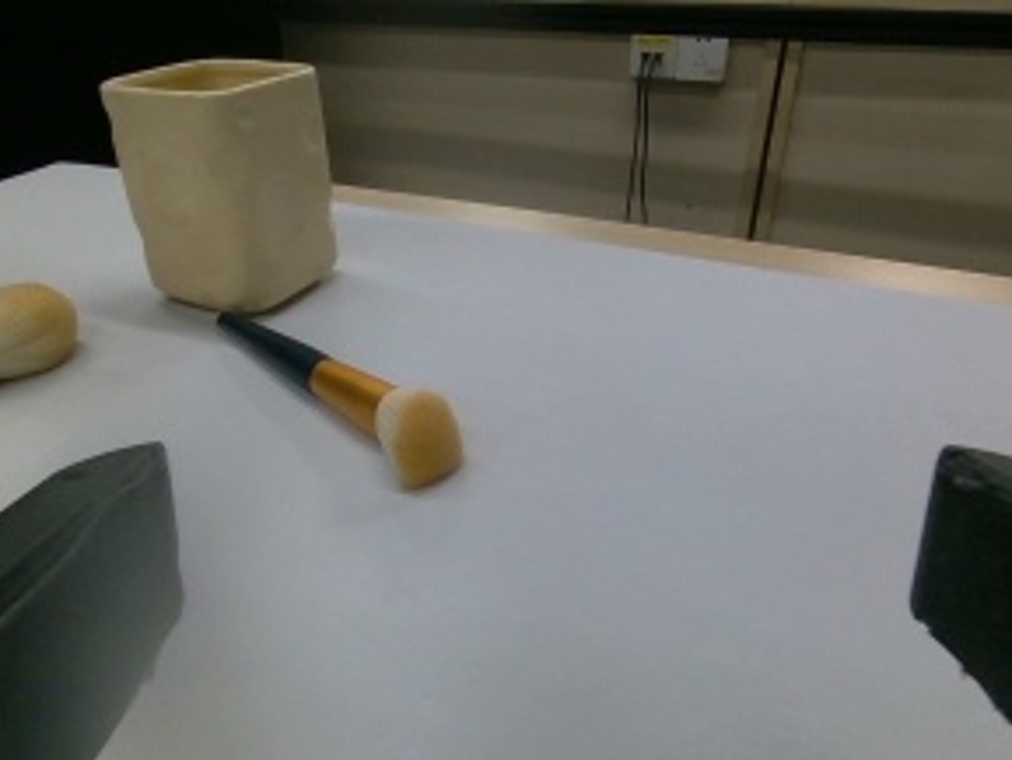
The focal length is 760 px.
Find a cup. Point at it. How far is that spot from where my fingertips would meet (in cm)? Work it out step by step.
Where the fingertips would meet: pixel (535, 463), depth ≈ 11.2 cm
Cup: pixel (225, 173), depth ≈ 34.1 cm
Ahead = object depth − fingertip depth = 34.1 − 11.2 = 22.9 cm
Right of the fingertips ≈ -12.1 cm
Down from the fingertips ≈ -11.7 cm
Straight-line distance = √(ahead² + right² + down²) = √(22.9² + (-12.1)² + (-11.7)²) = 28.4 cm
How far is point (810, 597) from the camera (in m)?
0.220
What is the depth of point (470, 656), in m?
0.206
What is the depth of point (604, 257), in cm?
44.3
